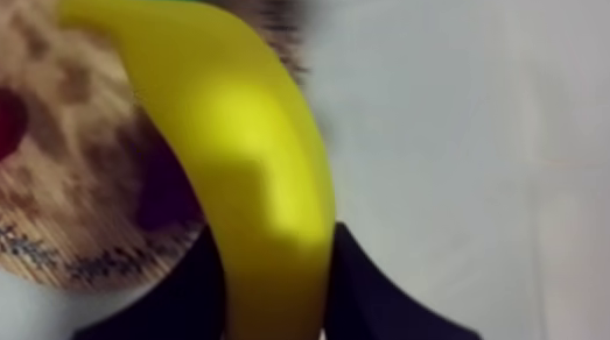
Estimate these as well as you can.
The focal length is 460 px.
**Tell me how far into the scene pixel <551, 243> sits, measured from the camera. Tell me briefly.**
Around 17.6 inches.

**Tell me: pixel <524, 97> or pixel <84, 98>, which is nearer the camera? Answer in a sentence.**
The nearer one is pixel <84, 98>.

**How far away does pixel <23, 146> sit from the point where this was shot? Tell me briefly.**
10.8 inches or so.

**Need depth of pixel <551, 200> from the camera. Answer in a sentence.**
The camera is 16.9 inches from pixel <551, 200>.

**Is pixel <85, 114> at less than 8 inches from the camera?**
no

